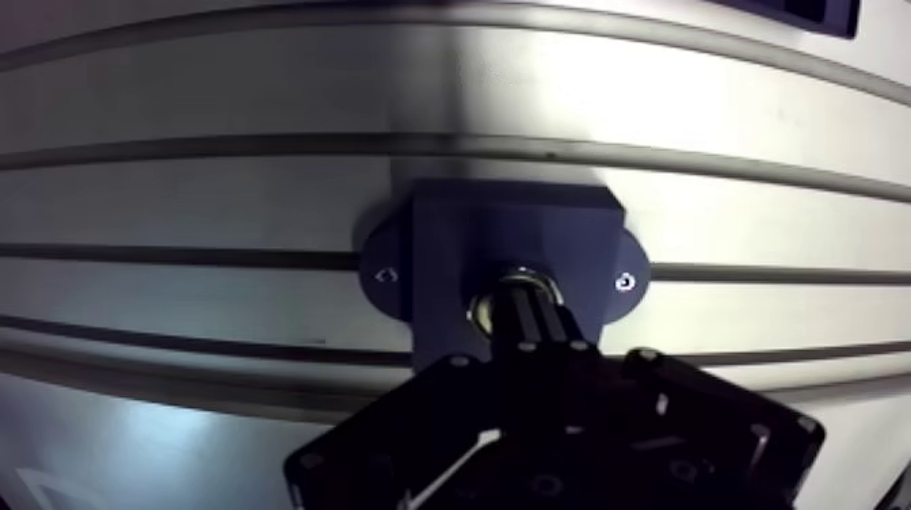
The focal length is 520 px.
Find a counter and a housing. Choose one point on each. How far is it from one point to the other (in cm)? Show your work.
Counter: pixel (205, 177), depth ≈ 19.6 cm
Housing: pixel (461, 231), depth ≈ 17.8 cm
Difference across the image ≈ 10.6 cm
Depth difference = 19.6 - 17.8 = 1.8 cm
Straight-line distance = √(difference across the image² + depth difference²) = √(10.6² + 1.8²) = 10.8 cm
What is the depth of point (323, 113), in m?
0.18
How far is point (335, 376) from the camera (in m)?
0.24
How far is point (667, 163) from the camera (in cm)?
19.3
